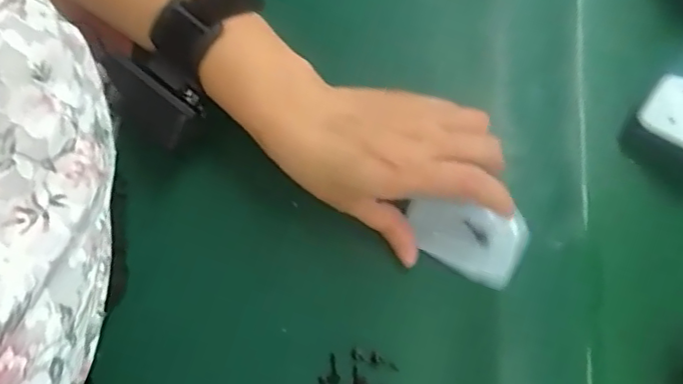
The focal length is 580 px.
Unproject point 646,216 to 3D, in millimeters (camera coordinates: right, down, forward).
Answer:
(380, 30, 724)

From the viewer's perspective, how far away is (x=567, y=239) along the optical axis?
363mm

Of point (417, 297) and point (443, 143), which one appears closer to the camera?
point (443, 143)

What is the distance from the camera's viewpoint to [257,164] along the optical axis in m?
0.359

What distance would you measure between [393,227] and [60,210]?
0.606ft

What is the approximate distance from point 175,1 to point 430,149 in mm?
160

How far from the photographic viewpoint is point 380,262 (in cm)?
35.8

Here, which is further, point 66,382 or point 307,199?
point 307,199

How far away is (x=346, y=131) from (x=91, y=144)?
0.425 feet

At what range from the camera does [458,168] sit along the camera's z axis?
30.7cm

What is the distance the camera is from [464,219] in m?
0.352

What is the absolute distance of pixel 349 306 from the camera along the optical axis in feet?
1.160

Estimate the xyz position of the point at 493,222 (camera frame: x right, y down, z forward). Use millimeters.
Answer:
(91, 18, 348)

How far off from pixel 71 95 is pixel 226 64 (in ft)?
0.343

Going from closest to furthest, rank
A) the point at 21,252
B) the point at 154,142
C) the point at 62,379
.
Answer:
the point at 21,252
the point at 62,379
the point at 154,142

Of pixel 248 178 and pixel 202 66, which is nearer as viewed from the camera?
pixel 202 66

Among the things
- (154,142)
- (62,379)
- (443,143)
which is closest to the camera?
(62,379)

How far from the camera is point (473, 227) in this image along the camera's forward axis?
0.351 m

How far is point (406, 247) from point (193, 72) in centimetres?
16.0

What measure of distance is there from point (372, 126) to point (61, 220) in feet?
0.532

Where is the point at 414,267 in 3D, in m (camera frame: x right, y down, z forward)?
(0.045, 0.046, 0.356)

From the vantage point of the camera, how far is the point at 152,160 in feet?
1.164

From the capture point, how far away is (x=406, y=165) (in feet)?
1.011
